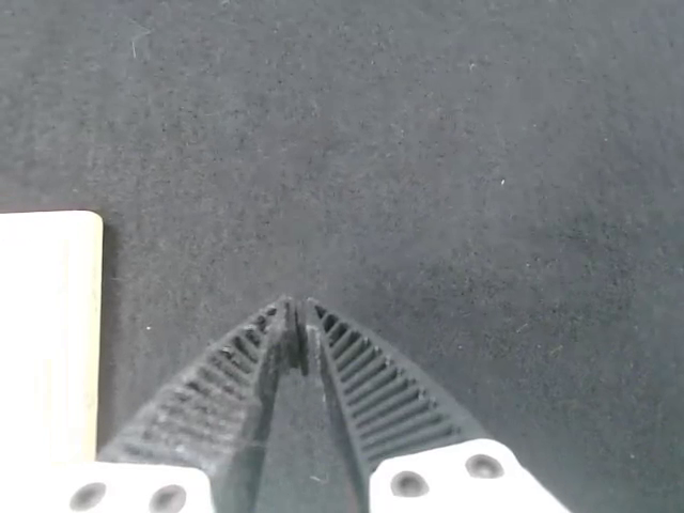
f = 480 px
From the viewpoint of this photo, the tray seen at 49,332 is 16 cm away.
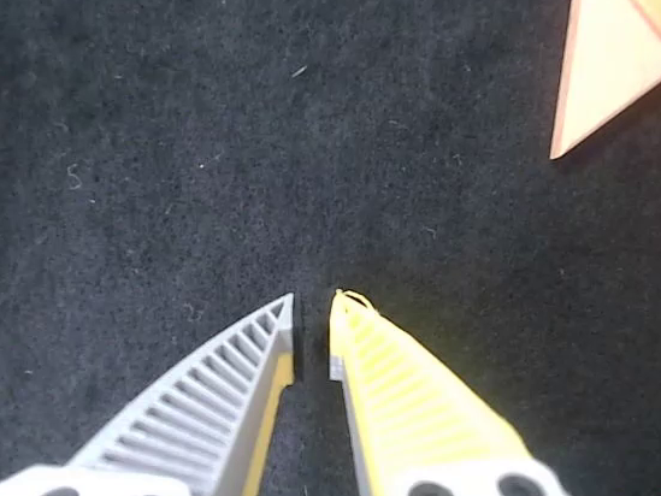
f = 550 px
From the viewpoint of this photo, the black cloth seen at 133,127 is 14 cm away.
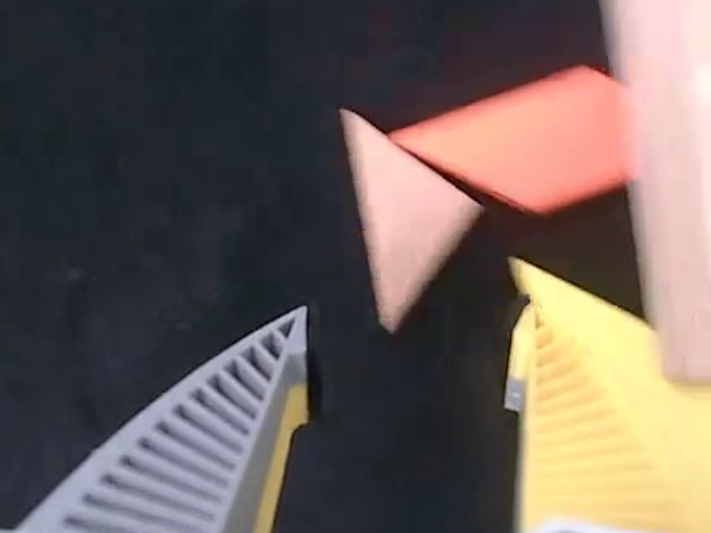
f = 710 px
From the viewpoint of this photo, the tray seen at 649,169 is 16 cm away.
